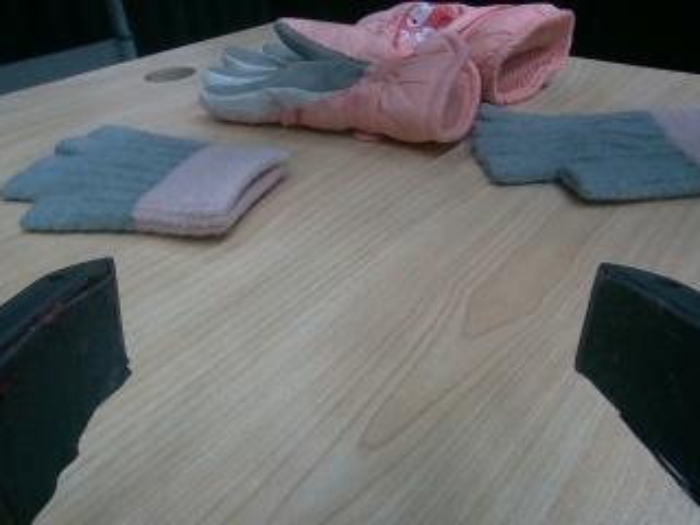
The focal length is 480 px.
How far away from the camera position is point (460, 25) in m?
0.352

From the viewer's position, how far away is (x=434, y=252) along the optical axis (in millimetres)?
218

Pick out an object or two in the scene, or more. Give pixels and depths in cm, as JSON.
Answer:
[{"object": "pink gloves", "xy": [390, 66], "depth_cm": 29.9}, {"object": "grey glove", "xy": [145, 182], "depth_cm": 24.9}]

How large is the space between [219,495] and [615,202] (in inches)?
9.00

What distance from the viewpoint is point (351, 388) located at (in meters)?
0.158

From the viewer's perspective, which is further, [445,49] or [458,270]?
[445,49]

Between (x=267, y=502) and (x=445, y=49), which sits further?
(x=445, y=49)

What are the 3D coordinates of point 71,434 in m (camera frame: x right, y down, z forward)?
(-0.044, 0.027, 0.070)

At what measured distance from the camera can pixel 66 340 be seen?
6.9cm

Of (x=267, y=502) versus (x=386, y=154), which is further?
(x=386, y=154)

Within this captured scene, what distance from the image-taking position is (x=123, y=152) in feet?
0.921

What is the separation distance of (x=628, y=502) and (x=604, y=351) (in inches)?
2.70

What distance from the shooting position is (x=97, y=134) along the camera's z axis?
304 millimetres

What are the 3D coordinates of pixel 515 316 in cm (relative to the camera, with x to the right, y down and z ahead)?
(6.2, 2.0, 18.6)

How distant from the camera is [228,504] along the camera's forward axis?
127 millimetres

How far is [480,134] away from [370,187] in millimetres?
88

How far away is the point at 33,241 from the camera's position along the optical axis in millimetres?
224

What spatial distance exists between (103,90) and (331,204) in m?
0.300
